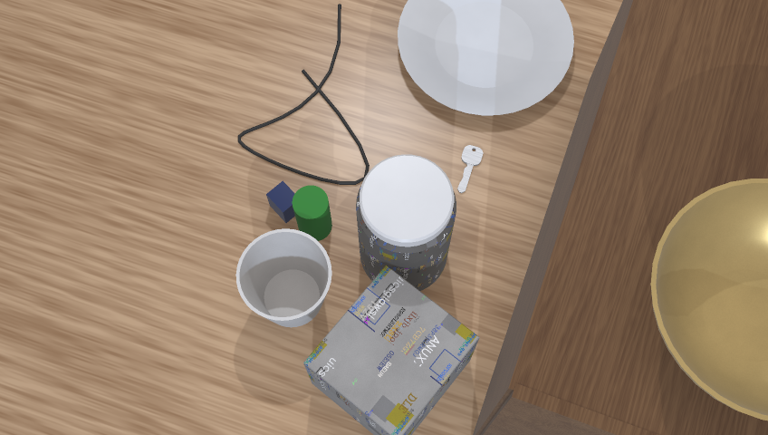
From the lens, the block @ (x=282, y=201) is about 89.3 cm away.
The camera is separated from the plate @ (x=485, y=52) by 98.0 cm.
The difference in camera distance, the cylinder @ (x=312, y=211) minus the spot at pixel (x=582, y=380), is 27.1 cm.
